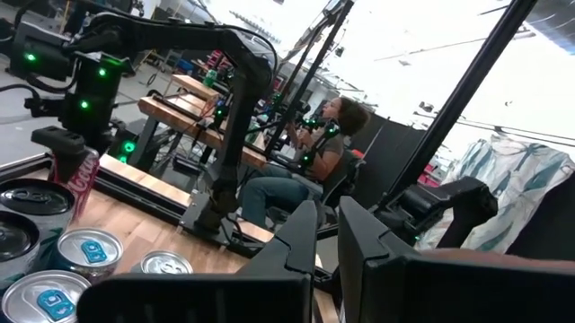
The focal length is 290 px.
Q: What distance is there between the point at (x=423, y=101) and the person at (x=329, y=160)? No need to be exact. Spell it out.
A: Three hundred sixty-nine centimetres
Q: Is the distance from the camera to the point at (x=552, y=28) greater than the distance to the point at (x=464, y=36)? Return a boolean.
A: False
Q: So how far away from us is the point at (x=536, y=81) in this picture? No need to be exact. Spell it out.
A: Three hundred forty-six centimetres
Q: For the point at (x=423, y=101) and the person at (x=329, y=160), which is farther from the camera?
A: The point at (x=423, y=101)
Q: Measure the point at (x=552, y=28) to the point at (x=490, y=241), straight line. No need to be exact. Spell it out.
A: One hundred seventy-one centimetres
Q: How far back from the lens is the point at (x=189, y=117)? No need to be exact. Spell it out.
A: One hundred seventy-five centimetres
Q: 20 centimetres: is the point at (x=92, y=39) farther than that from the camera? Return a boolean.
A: True
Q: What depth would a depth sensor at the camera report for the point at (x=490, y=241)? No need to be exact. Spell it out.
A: One hundred ninety-nine centimetres
